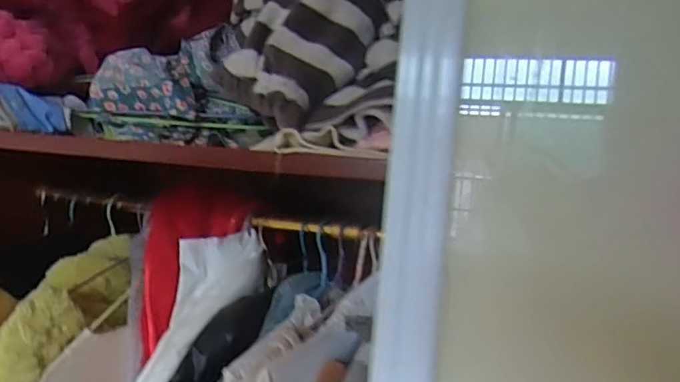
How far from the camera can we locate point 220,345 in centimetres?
67.4

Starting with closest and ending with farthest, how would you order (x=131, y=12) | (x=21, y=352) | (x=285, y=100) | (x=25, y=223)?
(x=285, y=100) < (x=21, y=352) < (x=131, y=12) < (x=25, y=223)

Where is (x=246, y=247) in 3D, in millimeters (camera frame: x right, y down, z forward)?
(-133, 80, 759)

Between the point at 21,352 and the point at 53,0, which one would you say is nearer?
the point at 21,352

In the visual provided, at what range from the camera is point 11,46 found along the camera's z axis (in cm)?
61.5

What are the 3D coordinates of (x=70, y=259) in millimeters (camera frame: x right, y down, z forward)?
(-388, 99, 767)

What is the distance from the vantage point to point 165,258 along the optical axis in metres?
0.779

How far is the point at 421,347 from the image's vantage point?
33.9 centimetres

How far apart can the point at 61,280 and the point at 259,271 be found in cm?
28.0

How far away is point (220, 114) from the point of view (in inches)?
26.72

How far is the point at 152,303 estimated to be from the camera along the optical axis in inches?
30.64

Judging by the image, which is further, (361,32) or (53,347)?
(53,347)

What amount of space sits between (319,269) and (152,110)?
0.310 meters

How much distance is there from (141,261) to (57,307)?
133 mm

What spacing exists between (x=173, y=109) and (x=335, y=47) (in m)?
0.225

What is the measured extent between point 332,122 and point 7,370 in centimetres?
50.3

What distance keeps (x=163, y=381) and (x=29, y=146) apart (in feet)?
1.062

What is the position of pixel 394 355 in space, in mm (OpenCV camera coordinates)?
(35, 105, 341)

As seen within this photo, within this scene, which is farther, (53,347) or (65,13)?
(65,13)

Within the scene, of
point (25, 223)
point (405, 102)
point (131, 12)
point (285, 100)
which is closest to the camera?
point (405, 102)

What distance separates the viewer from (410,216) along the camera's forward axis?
33.7cm

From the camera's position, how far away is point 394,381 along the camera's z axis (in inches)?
13.45

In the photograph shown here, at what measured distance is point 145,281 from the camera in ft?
2.558
